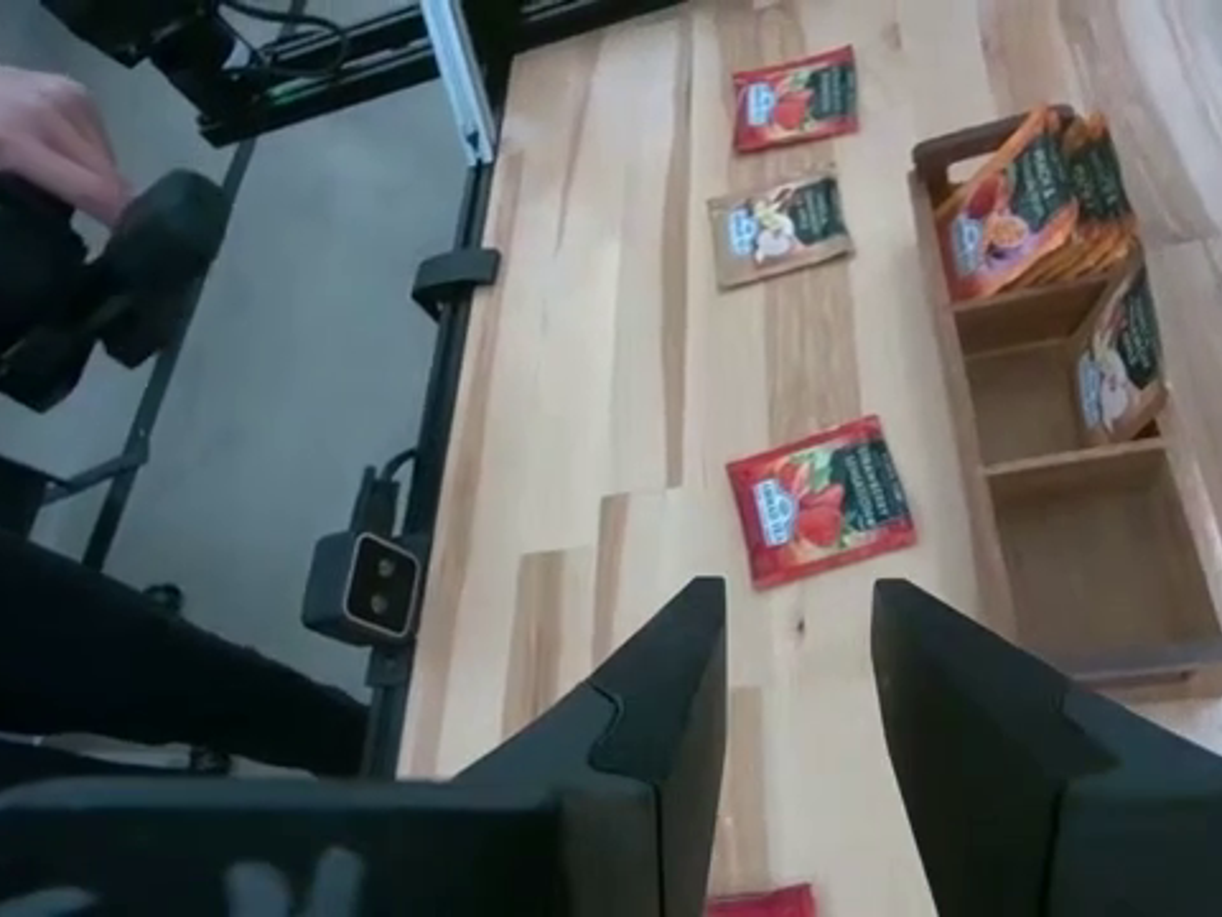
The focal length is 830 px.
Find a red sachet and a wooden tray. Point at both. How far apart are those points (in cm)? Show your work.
Red sachet: at (823, 505), depth ≈ 37.4 cm
Wooden tray: at (1093, 520), depth ≈ 33.2 cm
Difference in the image plane ≈ 10.4 cm
Depth difference = 37.4 − 33.2 = 4.2 cm
Total distance = √(difference in the image plane² + depth difference²) = √(10.4² + 4.2²) = 11.2 cm
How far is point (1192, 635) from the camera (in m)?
0.295
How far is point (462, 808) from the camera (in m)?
0.035
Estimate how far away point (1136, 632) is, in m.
0.310
